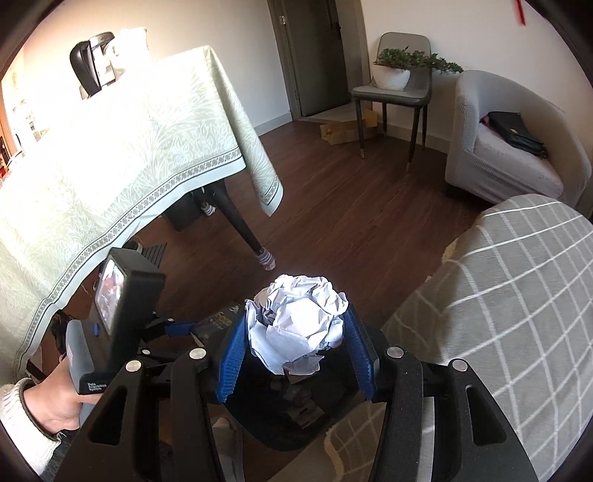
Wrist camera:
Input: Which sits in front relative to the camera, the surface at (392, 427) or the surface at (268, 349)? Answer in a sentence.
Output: Between the surface at (392, 427) and the surface at (268, 349), the one that comes first in depth is the surface at (392, 427).
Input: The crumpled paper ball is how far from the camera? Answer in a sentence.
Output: Measured from the camera, the crumpled paper ball is 96 millimeters away.
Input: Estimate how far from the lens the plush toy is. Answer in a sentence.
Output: I don't see any plush toy in this image.
